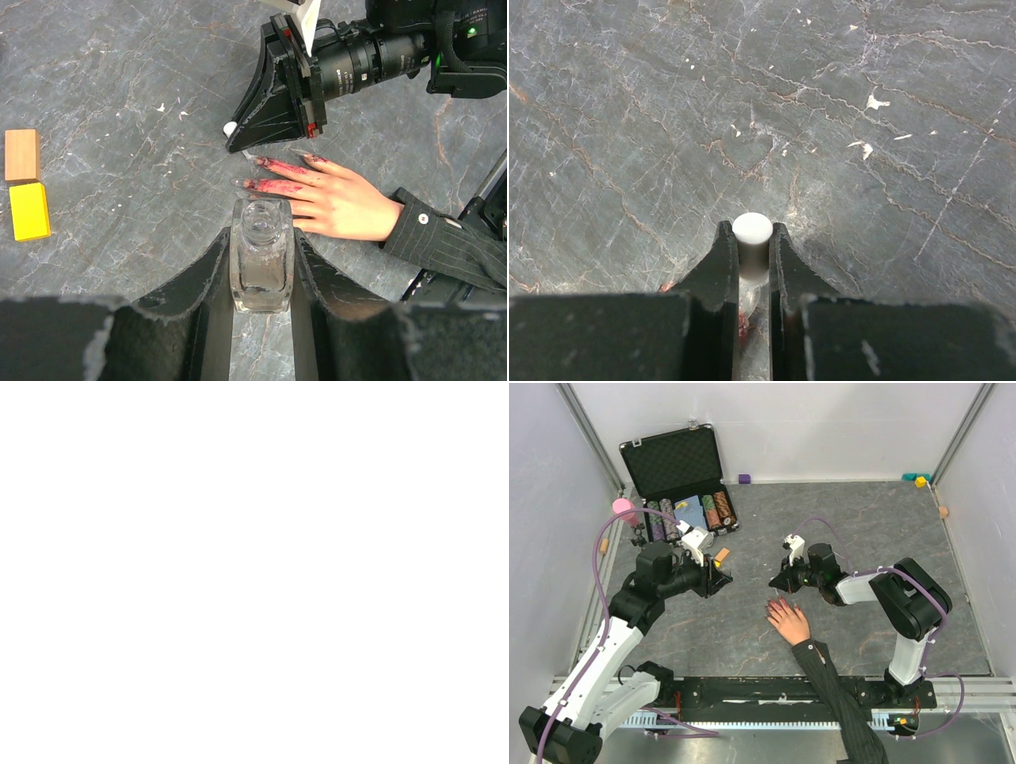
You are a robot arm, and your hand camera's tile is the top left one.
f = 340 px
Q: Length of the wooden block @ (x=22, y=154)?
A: ~5.1 centimetres
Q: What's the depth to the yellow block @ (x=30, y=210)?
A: ~30.7 centimetres
